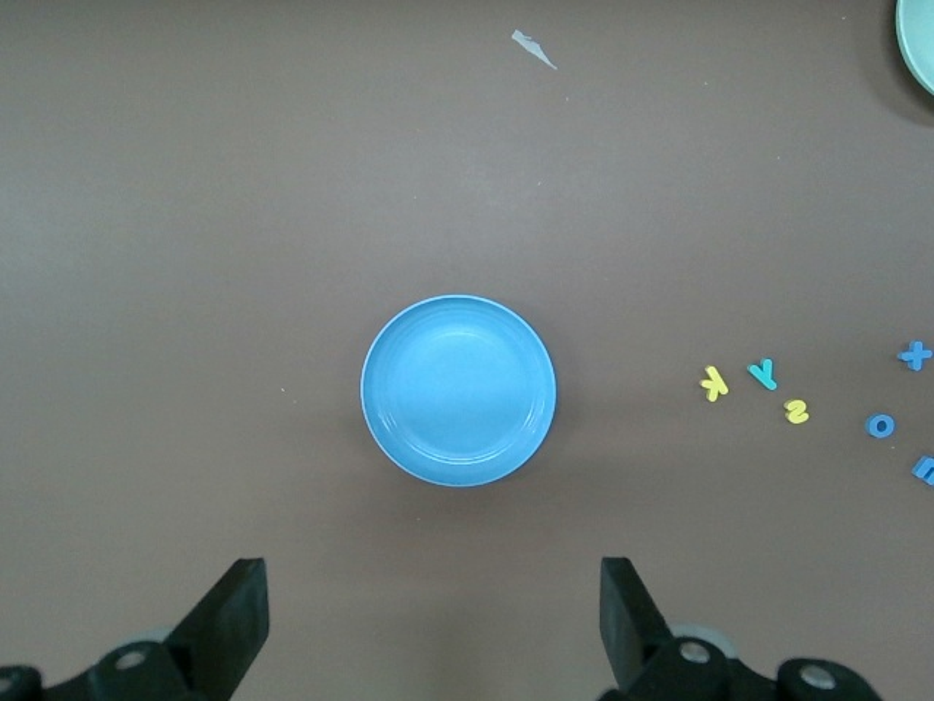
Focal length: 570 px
Question: How far forward must the end effector still travel before its fingertips come level with the blue plate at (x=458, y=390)?
Answer: approximately 428 millimeters

